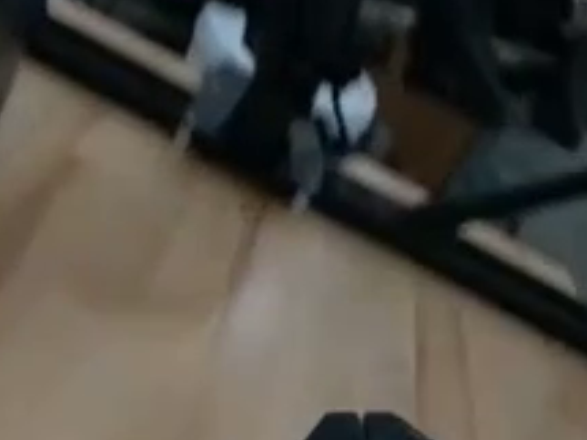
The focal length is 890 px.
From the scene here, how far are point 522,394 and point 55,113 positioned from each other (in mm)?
395

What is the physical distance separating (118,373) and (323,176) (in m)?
0.348

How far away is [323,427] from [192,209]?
20.92 inches

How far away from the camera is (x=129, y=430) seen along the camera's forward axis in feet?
1.319

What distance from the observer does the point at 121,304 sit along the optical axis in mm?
484

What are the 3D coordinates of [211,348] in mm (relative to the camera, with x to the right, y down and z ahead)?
(-46, 73, 493)

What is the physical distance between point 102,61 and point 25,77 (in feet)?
0.271

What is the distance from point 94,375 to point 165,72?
0.410 meters

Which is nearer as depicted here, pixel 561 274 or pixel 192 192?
pixel 192 192

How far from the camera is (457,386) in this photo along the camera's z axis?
0.602 metres

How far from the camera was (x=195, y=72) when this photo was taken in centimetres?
81.9

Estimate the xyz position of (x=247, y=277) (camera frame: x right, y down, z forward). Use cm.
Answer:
(-3.1, 3.8, 58.0)

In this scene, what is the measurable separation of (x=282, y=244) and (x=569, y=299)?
30.6 cm

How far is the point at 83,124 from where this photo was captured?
649 mm

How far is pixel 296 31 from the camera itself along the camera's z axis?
2.252ft

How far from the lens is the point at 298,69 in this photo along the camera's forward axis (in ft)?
2.297

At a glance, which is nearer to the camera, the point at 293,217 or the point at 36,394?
the point at 36,394

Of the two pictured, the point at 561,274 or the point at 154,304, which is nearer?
the point at 154,304

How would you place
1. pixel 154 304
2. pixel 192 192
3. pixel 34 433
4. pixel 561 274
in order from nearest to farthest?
pixel 34 433
pixel 154 304
pixel 192 192
pixel 561 274

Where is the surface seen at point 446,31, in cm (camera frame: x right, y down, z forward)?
(7.9, -9.6, 47.0)

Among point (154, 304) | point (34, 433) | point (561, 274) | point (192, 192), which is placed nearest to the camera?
point (34, 433)

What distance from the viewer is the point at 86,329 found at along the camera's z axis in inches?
17.68

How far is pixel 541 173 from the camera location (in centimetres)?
73.5
